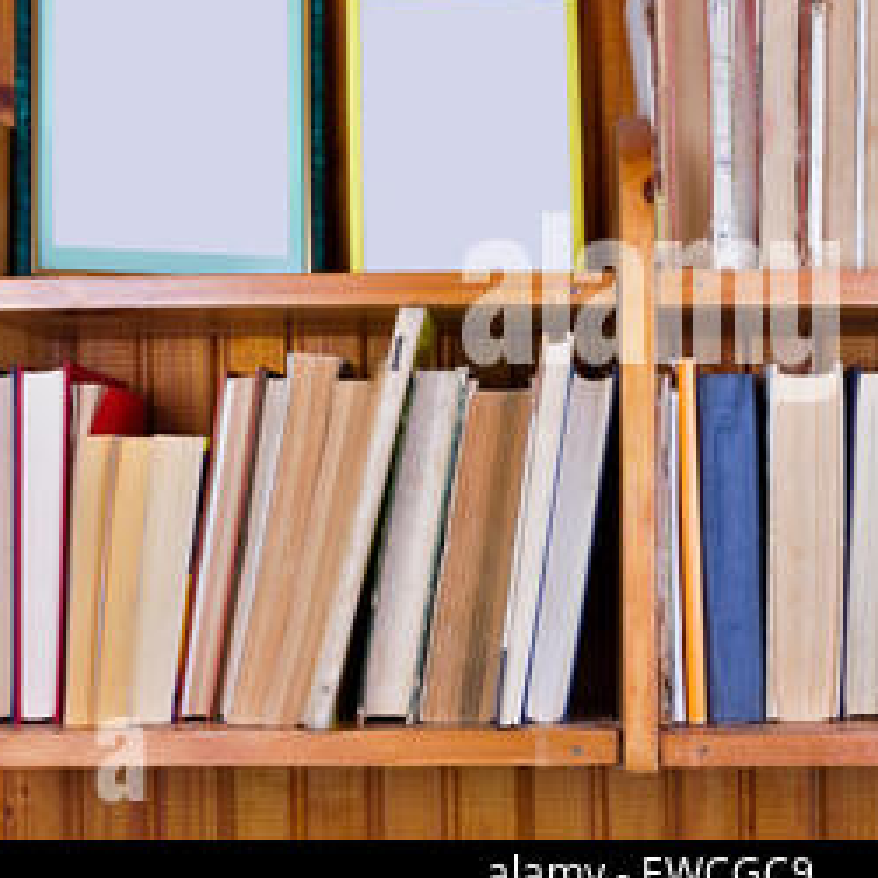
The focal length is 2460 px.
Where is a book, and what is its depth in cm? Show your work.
Position in the image: (358, 515)
Edge pixels: (309, 725), (407, 309)
Size in pixels = √((407 − 309)² + (725 − 309)²) = 427 px
Real size ≈ 24.1 cm
Distance = focal length × real size / size in pixels = 2460 × 24.1 / 427 = 138.8 cm
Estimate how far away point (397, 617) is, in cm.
139.3
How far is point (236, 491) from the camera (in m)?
1.403
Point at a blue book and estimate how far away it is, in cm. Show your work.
Position in the image: (732, 547)
Edge pixels: (725, 376), (739, 722)
Size in pixels = √((739 − 725)² + (722 − 376)²) = 346 px
Real size ≈ 19.6 cm
Distance = focal length × real size / size in pixels = 2460 × 19.6 / 346 = 139.4 cm
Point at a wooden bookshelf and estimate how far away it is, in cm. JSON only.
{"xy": [645, 302], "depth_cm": 137.1}
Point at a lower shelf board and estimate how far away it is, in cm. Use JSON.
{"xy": [281, 746], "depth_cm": 137.9}
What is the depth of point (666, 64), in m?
1.419
